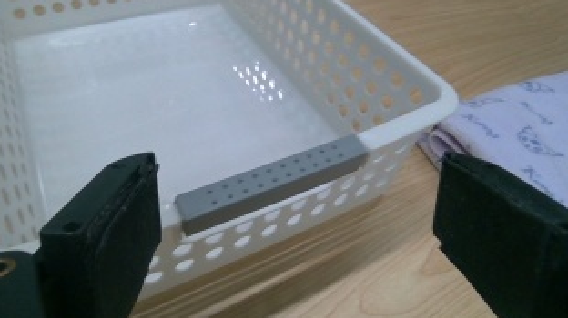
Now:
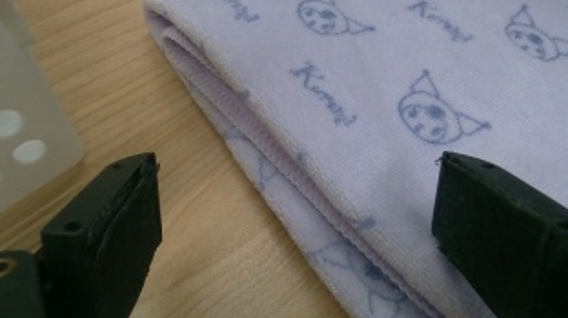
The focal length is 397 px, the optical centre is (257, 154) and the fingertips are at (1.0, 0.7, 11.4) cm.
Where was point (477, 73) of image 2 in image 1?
out of view
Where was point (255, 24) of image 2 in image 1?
[497, 140]
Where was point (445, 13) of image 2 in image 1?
out of view
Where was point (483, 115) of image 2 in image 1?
out of view
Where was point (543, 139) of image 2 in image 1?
out of view
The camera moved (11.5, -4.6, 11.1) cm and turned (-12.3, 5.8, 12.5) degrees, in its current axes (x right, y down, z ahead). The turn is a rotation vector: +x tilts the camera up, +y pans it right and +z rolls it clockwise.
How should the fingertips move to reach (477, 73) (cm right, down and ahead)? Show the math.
Match in image 1: out of view, so can't triangulate
Estimated depth ≈ 13.6 cm
Right of the camera = (x - centre x) × depth / focal length = (477 - 257) × 13.6 / 397 = 7.5 cm
Down from the camera = (y - centre y) × depth / focal length = (73 - 154) × 13.6 / 397 = -2.8 cm
From the fingertips = (right, down, depth) - fingertips = (7.5, -2.8, 13.6) - (1.0, 0.7, 11.4) = (6.5, -3.5, 2.2) cm
Would closing now pinch that exact spot? no
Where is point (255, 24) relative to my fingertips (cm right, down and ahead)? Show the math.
Match in image 1: (497, 140)
Lens distortion: small
Without the rotation = (497, 140) rotated by (12.3, -5.8, -12.5) degrees = (437, 9)
Shift in x = 437 - 255 = 182 px
Pixels from centre = 437 - 257 = 180 px
Depth = (focal length × move right - pixels from centre × move ahead) / shift = (397 × 11.5 - 180 × 11.1) / 182 = (4565.5 - 1998) / 182 = 2567.5 / 182 = 14.1 cm
Right of the camera = (x - centre x) × depth / focal length = (255 - 257) × 14.1 / 397 = -0.1 cm
Down from the camera = (y - centre y) × depth / focal length = (24 - 154) × 14.1 / 397 = -4.6 cm
From the fingertips = (right, down, depth) - fingertips = (-0.1, -4.6, 14.1) - (1.0, 0.7, 11.4) = (-1.1, -5.3, 2.7) cm
Would closing now pinch that exact spot? no
